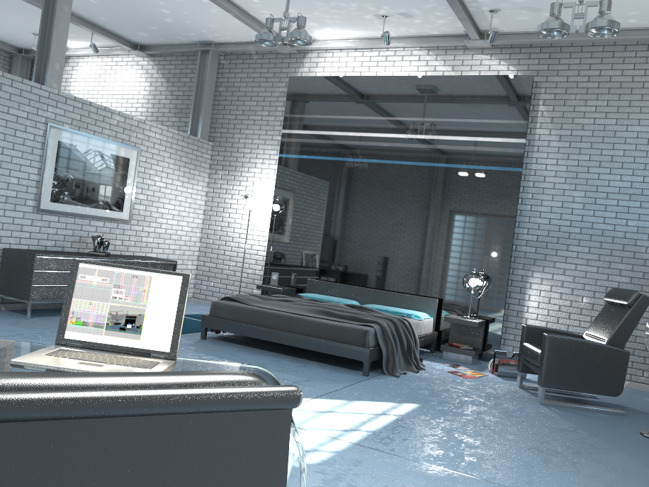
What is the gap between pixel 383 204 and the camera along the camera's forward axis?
8.30 metres

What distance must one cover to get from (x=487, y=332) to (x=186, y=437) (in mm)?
7273

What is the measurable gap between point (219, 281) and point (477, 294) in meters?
3.93

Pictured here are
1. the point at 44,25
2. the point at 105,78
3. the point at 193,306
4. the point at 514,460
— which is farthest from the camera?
the point at 105,78

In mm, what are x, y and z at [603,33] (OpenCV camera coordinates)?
(2284, -1718, 5138)

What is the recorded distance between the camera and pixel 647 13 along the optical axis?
21.7ft

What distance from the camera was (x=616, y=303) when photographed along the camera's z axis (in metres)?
5.89

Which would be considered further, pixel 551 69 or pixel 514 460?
pixel 551 69

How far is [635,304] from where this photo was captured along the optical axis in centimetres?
565

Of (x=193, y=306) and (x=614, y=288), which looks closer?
(x=614, y=288)

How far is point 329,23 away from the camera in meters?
8.09

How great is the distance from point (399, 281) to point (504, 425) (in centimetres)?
361

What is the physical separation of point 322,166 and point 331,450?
5.62m

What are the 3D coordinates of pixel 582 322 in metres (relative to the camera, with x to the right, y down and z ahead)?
(2.98, 0.92, 7.31)

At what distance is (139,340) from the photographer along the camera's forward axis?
76.5 inches

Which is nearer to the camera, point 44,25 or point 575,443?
point 575,443

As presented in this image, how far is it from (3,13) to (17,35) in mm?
1190

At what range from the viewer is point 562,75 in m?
7.55

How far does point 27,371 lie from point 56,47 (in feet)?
20.9

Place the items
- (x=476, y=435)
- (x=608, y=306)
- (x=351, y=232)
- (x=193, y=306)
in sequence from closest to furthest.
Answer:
(x=476, y=435) → (x=608, y=306) → (x=351, y=232) → (x=193, y=306)

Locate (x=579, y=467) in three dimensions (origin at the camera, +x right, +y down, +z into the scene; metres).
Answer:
(1.56, 1.37, 3.86)

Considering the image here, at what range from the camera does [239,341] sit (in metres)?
6.79

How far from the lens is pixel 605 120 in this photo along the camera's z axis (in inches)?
288
